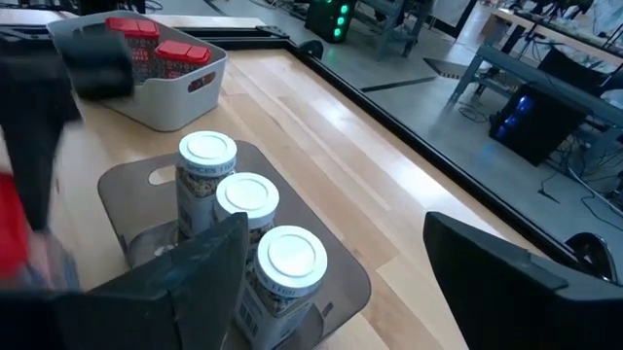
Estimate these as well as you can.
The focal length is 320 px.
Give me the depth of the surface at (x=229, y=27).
I'd estimate 739 mm.
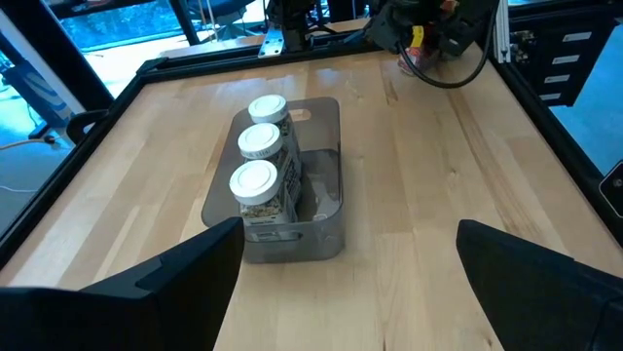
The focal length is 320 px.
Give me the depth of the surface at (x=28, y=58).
I'd estimate 1134 mm.
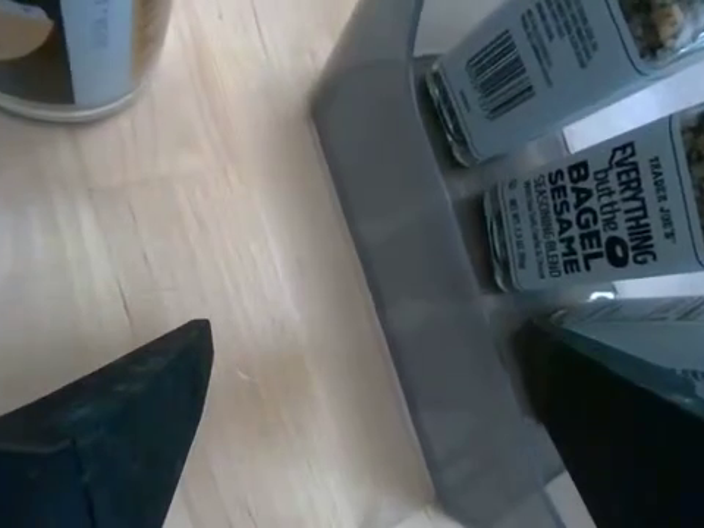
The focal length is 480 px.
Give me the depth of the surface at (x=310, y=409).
I'd estimate 152 mm.
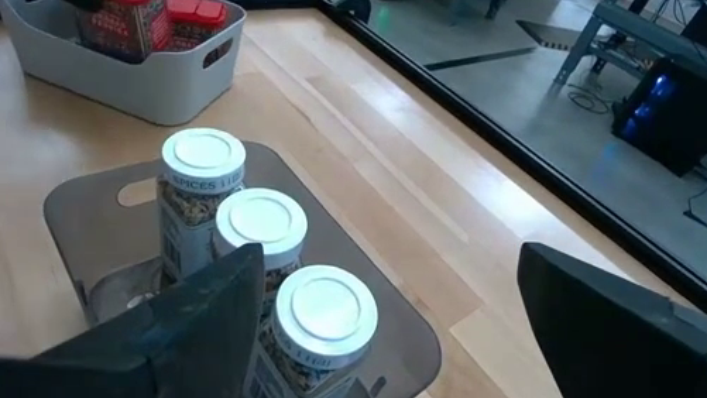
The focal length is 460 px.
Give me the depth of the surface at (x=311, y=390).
I'd estimate 200 mm.
